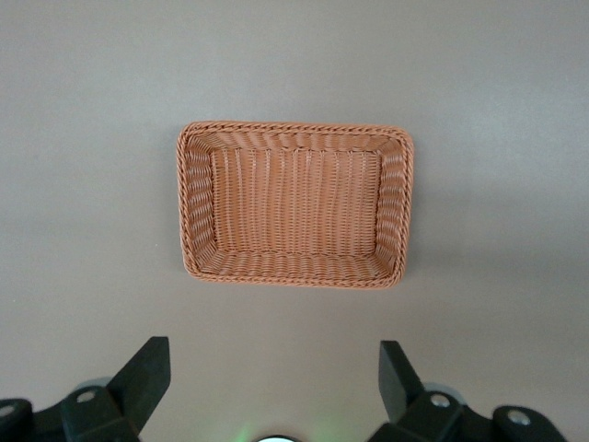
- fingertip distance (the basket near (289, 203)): 44 cm
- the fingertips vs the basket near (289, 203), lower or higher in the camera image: lower
